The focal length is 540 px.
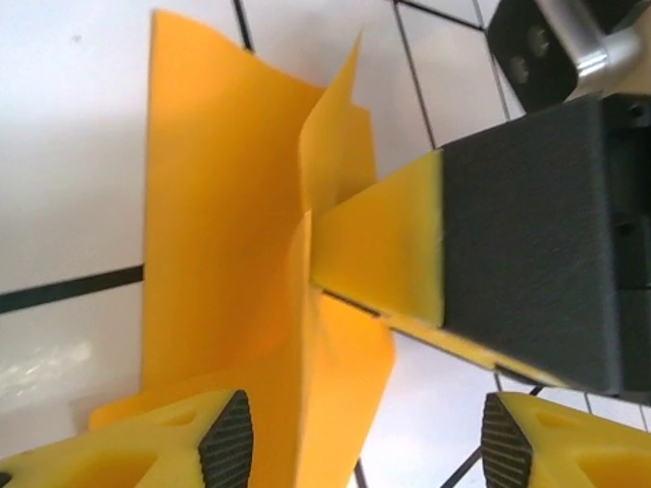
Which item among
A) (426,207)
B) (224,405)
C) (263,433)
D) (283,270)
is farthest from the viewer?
(283,270)

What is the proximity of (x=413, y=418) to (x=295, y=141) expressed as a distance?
0.105 m

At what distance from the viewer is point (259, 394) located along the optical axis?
0.470 ft

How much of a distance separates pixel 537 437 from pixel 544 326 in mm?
31

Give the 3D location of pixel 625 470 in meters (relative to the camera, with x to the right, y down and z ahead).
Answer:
(0.039, 0.030, 0.070)

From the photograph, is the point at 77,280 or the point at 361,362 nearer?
the point at 77,280

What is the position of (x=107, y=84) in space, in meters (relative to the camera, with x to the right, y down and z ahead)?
(-0.053, -0.039, 0.133)

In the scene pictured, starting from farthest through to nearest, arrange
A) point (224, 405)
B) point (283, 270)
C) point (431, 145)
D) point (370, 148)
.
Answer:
point (431, 145) > point (370, 148) > point (283, 270) > point (224, 405)

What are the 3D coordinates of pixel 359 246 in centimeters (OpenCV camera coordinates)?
(0.8, 0.0, 11.9)

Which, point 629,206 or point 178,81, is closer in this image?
point 629,206

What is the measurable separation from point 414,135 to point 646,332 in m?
0.149

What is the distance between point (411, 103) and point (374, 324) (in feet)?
0.348

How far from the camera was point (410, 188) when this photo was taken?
0.364ft

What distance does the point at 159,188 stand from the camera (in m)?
0.137

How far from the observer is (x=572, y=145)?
102 mm

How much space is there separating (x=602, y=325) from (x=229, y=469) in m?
0.068

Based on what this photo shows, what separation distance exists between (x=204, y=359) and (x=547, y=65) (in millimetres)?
132

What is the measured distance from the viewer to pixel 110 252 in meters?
0.126

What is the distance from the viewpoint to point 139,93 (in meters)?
0.139

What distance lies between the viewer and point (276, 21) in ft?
0.598

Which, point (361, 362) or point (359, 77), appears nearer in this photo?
point (361, 362)

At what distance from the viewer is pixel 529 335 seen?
0.099m

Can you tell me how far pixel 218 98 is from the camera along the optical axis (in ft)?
0.513
